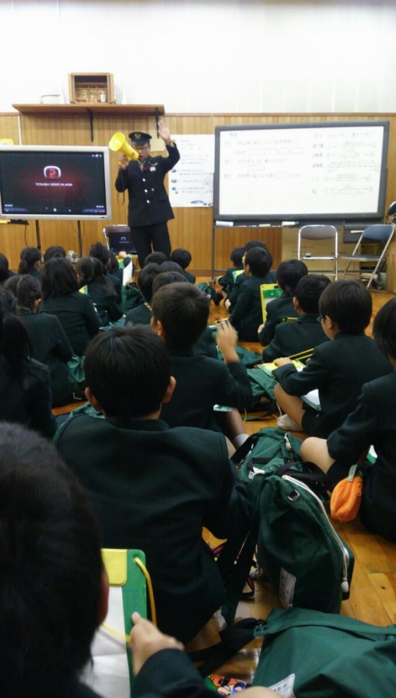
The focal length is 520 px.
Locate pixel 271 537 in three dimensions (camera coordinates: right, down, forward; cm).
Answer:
(18, 47, 130)

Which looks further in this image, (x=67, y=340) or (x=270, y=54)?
(x=270, y=54)

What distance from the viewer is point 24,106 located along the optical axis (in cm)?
633

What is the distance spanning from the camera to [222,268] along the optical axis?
718 centimetres

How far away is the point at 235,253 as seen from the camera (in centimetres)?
514

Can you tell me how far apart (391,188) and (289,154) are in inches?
66.6

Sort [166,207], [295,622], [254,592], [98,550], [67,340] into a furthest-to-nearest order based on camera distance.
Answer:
[166,207] > [67,340] > [254,592] > [295,622] > [98,550]

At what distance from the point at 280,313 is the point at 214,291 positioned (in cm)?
223

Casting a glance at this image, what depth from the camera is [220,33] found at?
6492 millimetres

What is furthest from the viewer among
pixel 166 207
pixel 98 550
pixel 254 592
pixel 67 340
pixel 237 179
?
pixel 237 179

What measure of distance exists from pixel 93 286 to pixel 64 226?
374cm

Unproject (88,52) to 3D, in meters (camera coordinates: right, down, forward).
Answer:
(-1.37, -3.70, 6.49)

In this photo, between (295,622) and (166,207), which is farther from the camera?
(166,207)

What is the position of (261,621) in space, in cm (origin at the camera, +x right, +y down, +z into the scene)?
(15, 66, 127)

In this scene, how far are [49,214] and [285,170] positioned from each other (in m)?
2.84

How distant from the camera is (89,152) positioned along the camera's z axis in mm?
5285

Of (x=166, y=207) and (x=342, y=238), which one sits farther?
(x=342, y=238)

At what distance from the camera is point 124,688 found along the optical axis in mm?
713

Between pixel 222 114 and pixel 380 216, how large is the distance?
238 cm

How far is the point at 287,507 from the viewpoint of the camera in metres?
1.29

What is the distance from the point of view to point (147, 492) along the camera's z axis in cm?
99

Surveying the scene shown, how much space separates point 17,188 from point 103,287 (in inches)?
94.6

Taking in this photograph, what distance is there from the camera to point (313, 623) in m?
1.10
